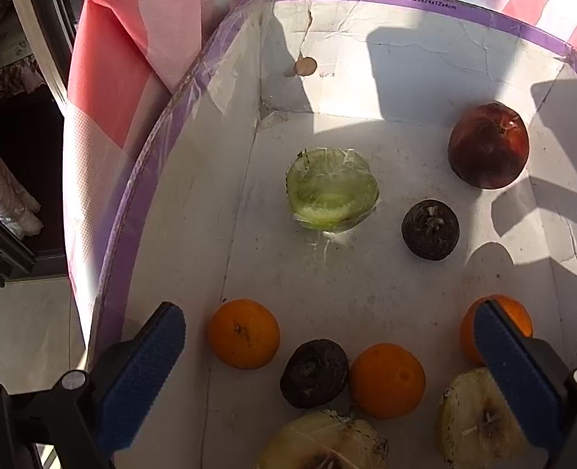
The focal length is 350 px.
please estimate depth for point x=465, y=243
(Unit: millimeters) Around 226 millimetres.
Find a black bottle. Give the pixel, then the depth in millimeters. Black bottle not visible.
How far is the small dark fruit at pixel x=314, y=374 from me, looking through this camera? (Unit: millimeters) Around 163 millimetres.
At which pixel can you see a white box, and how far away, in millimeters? x=447, y=72, 231 millimetres
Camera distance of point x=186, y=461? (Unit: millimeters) Around 148 millimetres.
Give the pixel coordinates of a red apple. x=488, y=153
